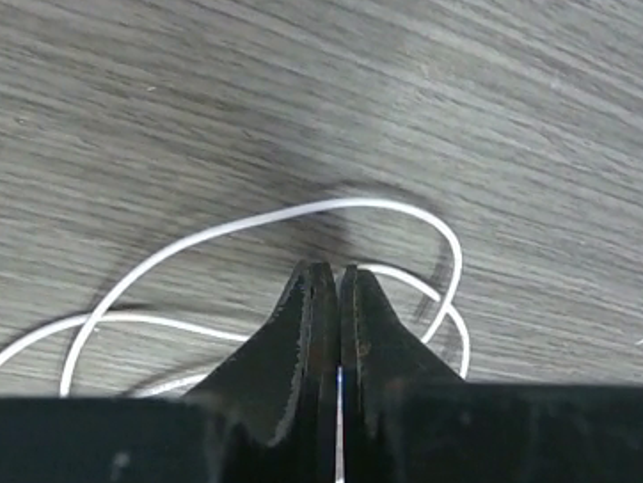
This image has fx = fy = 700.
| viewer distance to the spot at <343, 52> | 0.13 m |
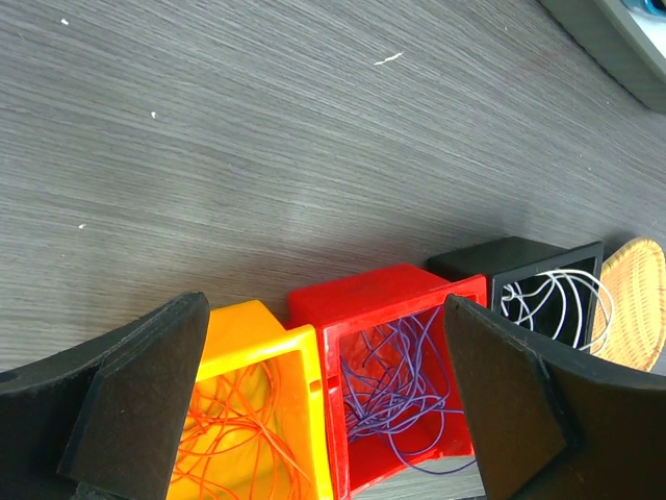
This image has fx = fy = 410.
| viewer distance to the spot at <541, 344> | 0.10 m |
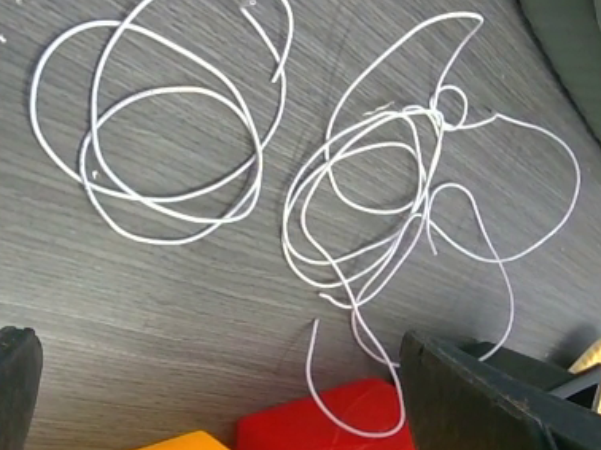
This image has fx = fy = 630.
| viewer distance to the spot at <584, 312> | 0.56 m |
